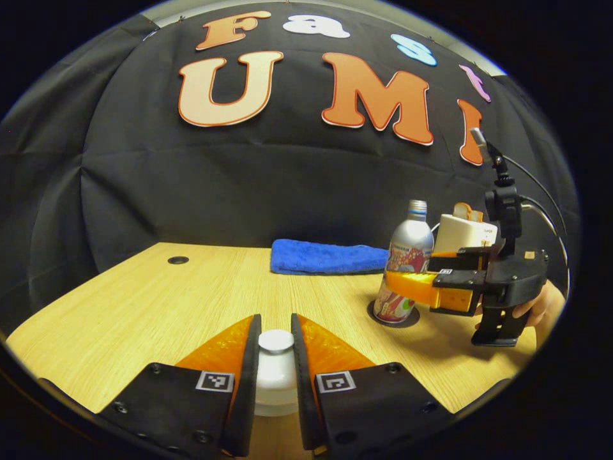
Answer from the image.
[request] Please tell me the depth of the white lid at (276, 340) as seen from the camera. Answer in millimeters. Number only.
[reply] 108
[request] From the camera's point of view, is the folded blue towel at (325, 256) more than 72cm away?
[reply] no
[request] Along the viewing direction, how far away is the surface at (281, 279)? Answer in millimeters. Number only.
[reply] 424
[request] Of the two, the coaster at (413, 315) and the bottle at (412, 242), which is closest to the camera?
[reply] bottle
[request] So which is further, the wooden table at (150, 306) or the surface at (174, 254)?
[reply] surface at (174, 254)
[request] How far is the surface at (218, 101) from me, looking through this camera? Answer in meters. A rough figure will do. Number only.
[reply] 0.41
